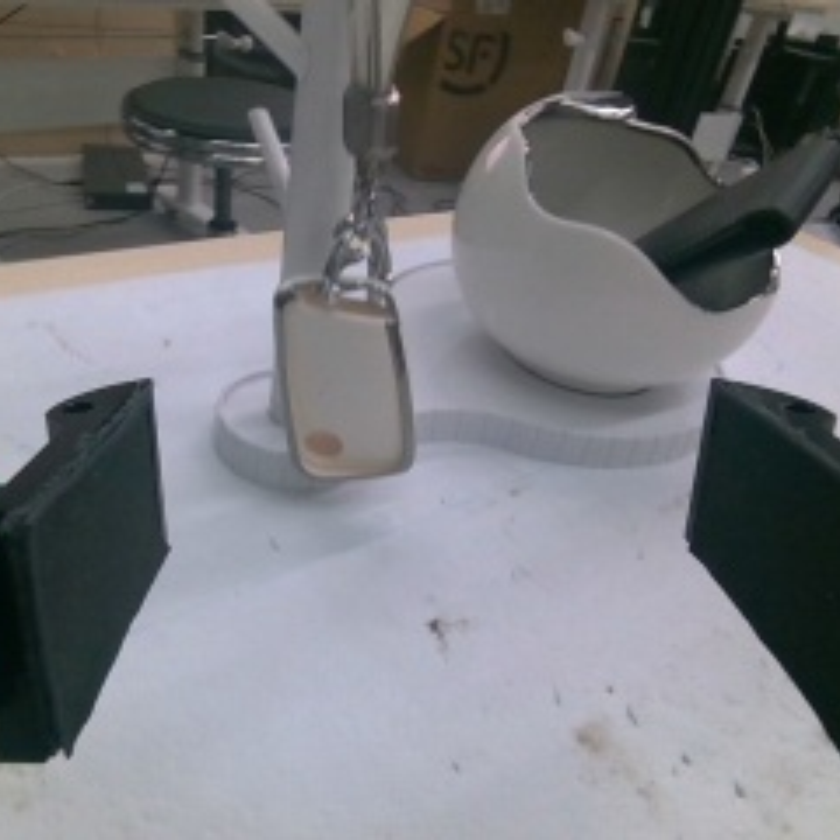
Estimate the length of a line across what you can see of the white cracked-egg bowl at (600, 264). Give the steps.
True size ≈ 12.3 cm
Edge pixels: (492, 142), (715, 365)
Size in the image = √((715 - 492)² + (365 - 142)²) = 315 px
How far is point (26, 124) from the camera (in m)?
1.669
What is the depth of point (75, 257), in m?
0.410
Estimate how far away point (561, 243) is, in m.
0.268
